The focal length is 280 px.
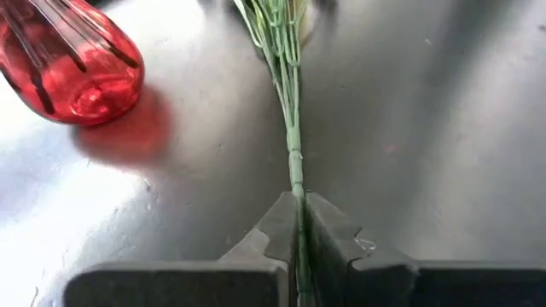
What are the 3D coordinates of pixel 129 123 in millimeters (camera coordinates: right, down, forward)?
(-90, -20, 169)

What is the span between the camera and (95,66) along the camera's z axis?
0.151 metres

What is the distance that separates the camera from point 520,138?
0.397 ft

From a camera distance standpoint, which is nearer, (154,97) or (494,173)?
(494,173)

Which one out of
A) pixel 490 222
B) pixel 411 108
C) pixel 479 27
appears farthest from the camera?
pixel 479 27

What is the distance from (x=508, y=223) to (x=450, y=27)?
0.135 m

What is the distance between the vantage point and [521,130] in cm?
12.3

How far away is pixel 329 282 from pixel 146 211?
0.094 meters

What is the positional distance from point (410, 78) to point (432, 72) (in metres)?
0.013

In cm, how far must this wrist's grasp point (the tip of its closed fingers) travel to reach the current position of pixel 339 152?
3.7

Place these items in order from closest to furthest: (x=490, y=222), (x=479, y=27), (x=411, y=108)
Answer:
(x=490, y=222)
(x=411, y=108)
(x=479, y=27)

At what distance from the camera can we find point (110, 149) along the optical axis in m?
0.157

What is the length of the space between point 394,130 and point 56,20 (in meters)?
0.176

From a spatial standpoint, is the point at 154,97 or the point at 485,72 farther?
the point at 154,97

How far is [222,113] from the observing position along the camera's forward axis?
161 mm

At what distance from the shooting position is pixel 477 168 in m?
0.116

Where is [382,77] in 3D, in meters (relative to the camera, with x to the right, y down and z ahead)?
(0.062, -0.046, 0.159)

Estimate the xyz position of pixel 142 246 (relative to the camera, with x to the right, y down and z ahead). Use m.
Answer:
(-0.057, 0.039, 0.117)

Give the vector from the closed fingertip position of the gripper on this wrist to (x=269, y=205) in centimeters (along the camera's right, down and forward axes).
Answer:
(-1.3, 0.3, 1.1)

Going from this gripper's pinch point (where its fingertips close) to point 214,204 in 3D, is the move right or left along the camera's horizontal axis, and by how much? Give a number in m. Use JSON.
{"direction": "left", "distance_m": 0.038}

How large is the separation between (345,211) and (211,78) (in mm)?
124

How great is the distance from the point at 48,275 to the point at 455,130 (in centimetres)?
19.2

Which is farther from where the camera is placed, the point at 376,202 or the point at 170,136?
the point at 170,136

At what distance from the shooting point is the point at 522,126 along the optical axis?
12.5 cm

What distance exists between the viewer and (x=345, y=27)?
0.646 ft

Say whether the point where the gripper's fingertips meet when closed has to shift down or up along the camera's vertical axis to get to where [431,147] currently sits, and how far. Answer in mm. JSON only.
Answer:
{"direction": "up", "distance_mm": 23}

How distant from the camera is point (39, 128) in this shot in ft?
0.592
